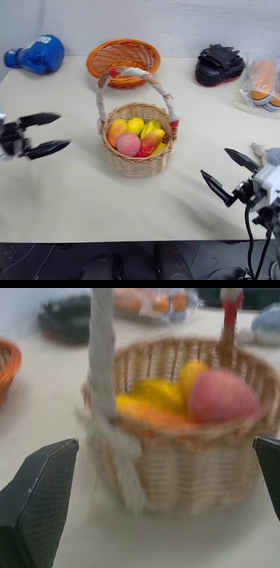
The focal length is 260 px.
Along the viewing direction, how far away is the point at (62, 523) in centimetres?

Approximately 8.0 cm.

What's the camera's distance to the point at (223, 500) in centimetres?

Approximately 22.1 cm.

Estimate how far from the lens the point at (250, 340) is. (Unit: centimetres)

Approximately 58.8 cm.

